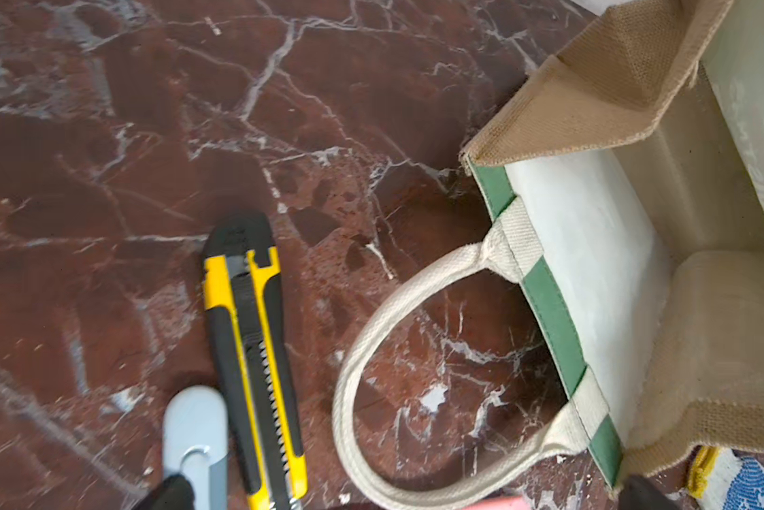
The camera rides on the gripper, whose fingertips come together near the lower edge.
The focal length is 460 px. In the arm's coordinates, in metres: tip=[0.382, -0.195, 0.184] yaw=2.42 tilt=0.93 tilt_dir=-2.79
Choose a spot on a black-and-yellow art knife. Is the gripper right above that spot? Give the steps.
Black-and-yellow art knife: at (243, 264)
Going straight down, the gripper lands at: (234, 444)
Gap right in the picture ≈ -0.006 m
Gap up in the picture ≈ 0.083 m
Picture right, in the arm's axes = (cos(yaw), sin(yaw)) = (cos(2.42), sin(2.42)) = (-0.751, 0.661)
Picture up, in the arm's axes = (-sin(yaw), cos(yaw)) = (-0.661, -0.751)
Move = gap right * picture right + gap up * picture up = -0.006 * (-0.751, 0.661) + 0.083 * (-0.661, -0.751) = (-0.050, -0.066) m
New position = tip + move = (0.382, -0.195) + (-0.050, -0.066) = (0.332, -0.261) m
Length of the move = sqrt((-0.050)^2 + (-0.066)^2) = 0.083 m
Lined up (within 0.02 m)? 0.083 >= 0.02, so no
